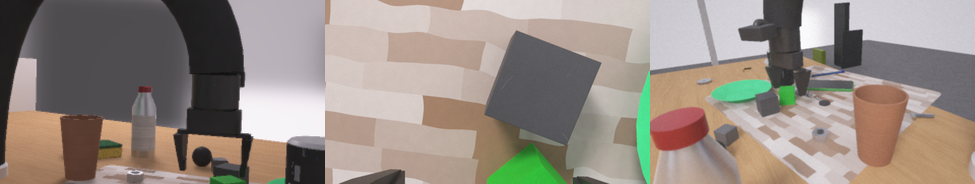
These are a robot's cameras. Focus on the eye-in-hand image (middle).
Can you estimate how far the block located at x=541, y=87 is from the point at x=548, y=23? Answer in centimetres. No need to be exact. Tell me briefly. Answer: About 5 centimeters.
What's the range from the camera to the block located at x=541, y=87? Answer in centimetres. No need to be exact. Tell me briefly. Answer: Somewhere near 12 centimeters.
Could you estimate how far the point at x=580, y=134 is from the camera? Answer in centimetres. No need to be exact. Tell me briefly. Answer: About 16 centimeters from the camera.
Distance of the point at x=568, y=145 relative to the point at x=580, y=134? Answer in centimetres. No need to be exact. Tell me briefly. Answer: Around 1 centimeter, point to point.
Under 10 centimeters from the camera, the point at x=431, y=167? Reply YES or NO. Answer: NO.
